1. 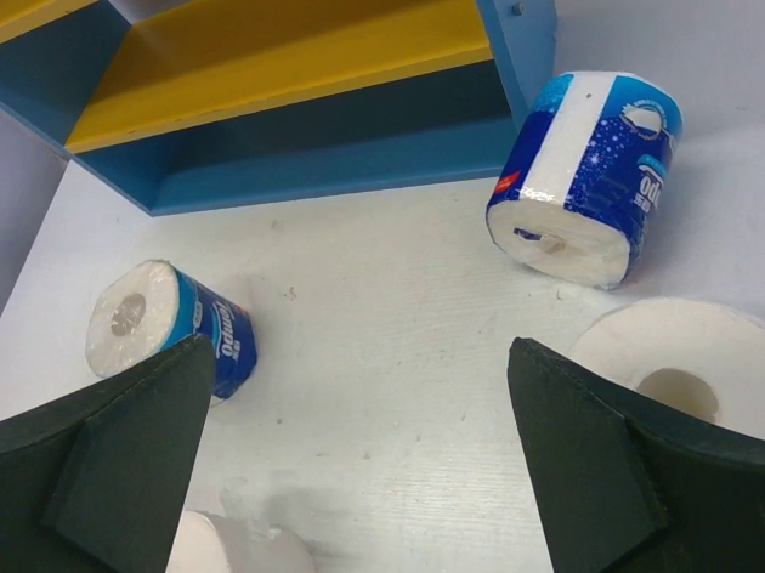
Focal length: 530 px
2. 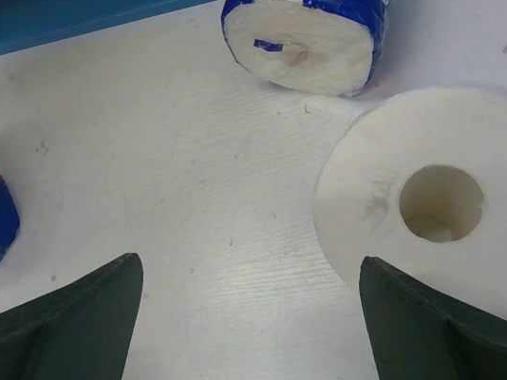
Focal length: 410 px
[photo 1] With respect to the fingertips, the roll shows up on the right side of the frame.
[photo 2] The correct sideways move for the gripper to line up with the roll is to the right.
